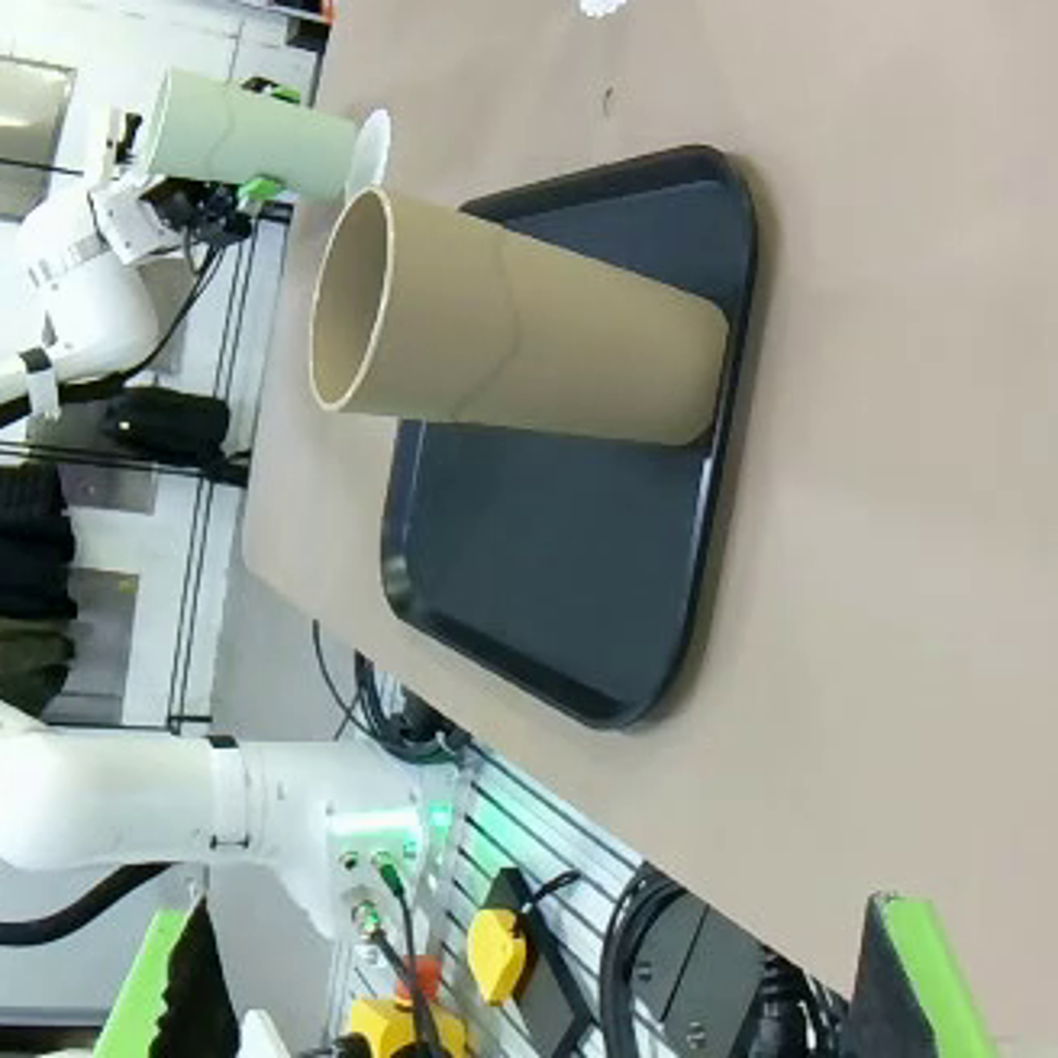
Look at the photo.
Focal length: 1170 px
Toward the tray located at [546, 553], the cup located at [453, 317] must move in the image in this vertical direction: down.
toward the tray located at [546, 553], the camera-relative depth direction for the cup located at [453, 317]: farther
